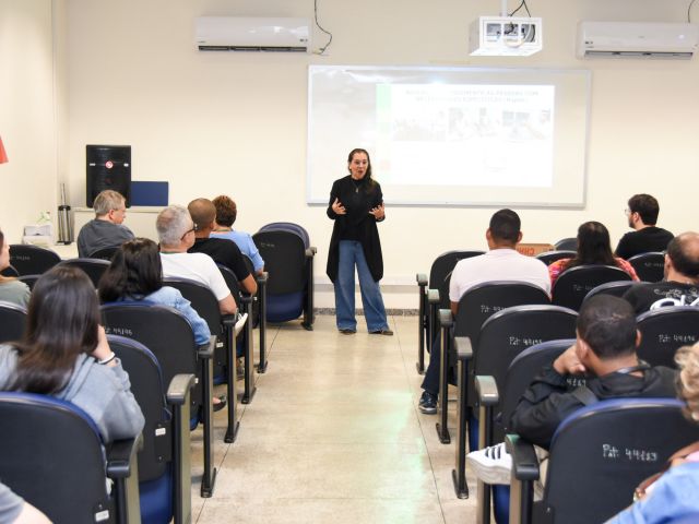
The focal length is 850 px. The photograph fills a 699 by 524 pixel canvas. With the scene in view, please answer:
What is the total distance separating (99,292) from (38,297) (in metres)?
1.11

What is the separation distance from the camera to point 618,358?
7.43ft

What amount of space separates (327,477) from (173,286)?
3.65 ft

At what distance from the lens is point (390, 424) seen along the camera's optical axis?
4.65m

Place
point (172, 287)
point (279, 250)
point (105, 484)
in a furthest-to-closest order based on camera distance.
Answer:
point (279, 250), point (172, 287), point (105, 484)

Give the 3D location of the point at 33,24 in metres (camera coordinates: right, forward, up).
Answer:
(-2.62, 7.01, 1.97)

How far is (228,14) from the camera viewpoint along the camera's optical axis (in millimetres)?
7734

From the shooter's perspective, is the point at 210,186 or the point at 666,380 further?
the point at 210,186

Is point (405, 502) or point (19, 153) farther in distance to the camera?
point (19, 153)

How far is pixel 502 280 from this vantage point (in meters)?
4.09

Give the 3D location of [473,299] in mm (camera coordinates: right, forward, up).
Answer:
(559, 3814, -170)

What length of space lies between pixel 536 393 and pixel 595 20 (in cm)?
627

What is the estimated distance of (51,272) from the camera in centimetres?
218

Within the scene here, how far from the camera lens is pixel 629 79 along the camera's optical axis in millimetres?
7863

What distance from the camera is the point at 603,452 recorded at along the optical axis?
198 cm

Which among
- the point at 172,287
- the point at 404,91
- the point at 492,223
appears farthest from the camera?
the point at 404,91

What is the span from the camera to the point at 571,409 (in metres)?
2.18

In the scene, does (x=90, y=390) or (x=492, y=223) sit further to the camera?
(x=492, y=223)

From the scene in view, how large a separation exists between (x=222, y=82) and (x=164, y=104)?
1.90ft

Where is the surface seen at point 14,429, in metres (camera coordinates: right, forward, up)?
(-0.76, 1.91, -0.38)

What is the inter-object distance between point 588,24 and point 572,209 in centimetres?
168

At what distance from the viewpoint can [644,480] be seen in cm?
197

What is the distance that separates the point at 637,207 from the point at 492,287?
2.48 meters
